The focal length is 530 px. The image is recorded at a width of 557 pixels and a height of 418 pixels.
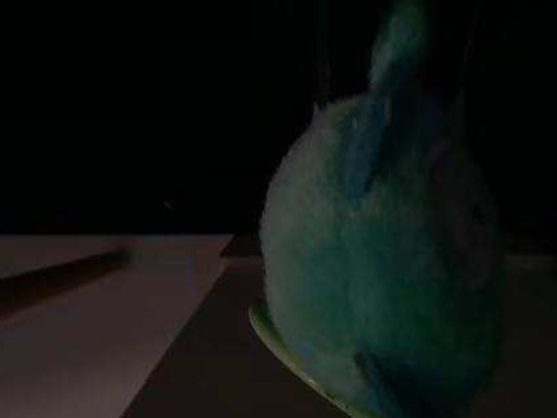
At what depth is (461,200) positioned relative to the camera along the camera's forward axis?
0.08m

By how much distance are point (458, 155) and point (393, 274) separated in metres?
0.02

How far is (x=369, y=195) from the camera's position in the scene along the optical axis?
75 mm

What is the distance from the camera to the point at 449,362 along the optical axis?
0.246 ft

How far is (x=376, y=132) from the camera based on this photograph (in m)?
0.07

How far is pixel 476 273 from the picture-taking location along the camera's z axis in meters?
0.08

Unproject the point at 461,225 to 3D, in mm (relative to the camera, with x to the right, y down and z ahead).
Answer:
(28, 2, 77)

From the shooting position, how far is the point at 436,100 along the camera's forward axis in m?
0.08

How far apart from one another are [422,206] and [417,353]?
2.1 cm

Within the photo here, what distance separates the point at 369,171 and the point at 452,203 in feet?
0.05

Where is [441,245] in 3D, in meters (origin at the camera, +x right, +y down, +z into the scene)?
(0.023, 0.005, 0.074)

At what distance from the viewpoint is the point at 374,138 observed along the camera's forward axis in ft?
0.24

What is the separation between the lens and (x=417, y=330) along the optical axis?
0.07m

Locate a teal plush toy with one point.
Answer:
(382, 271)
